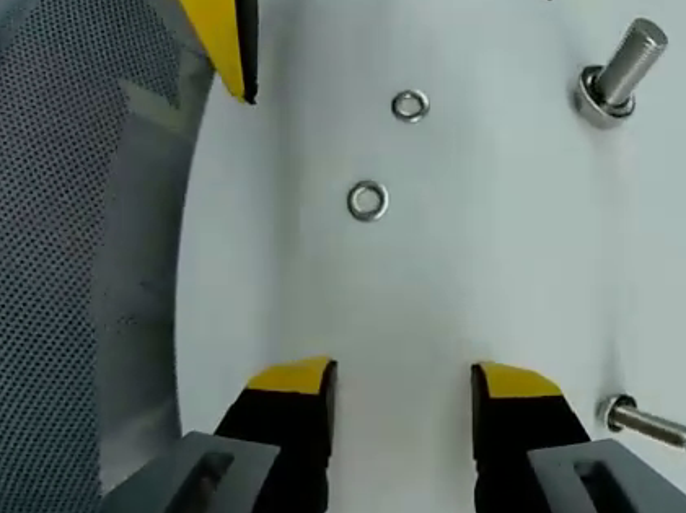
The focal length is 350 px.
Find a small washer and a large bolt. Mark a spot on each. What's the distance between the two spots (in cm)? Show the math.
Small washer: pixel (369, 197), depth ≈ 15.9 cm
Large bolt: pixel (603, 93), depth ≈ 14.5 cm
Difference in the image plane ≈ 13.1 cm
Depth difference = 15.9 − 14.5 = 1.4 cm
Total distance = √(difference in the image plane² + depth difference²) = √(13.1² + 1.4²) = 13.2 cm
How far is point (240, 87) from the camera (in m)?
0.083
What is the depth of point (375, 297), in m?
0.146
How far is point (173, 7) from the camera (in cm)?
20.0
